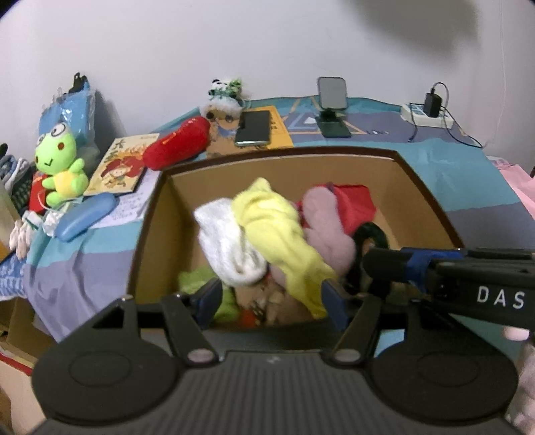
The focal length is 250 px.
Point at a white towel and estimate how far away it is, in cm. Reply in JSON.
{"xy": [224, 248], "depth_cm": 25.3}
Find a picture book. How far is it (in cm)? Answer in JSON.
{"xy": [124, 164], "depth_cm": 48.5}
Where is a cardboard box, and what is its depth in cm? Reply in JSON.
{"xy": [418, 181], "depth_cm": 26.9}
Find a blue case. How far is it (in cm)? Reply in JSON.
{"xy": [87, 218], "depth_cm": 38.2}
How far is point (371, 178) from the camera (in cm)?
34.1
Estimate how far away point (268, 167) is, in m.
0.320
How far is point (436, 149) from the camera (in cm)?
49.6
